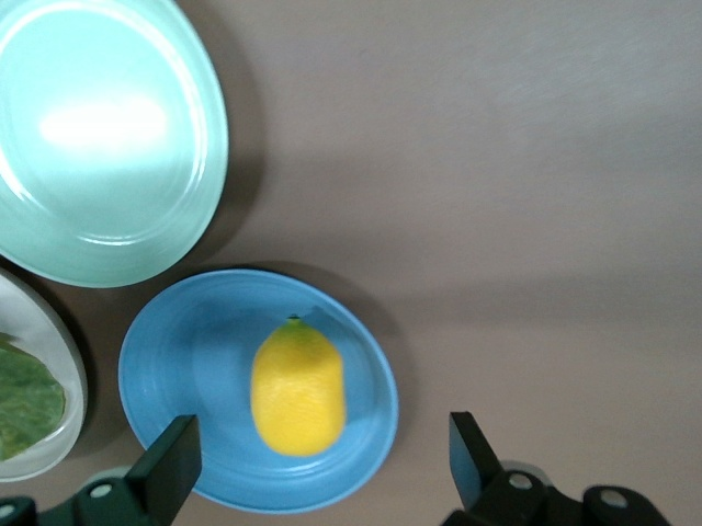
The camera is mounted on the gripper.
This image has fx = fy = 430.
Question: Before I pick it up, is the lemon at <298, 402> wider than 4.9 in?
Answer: No

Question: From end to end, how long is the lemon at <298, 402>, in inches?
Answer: 3

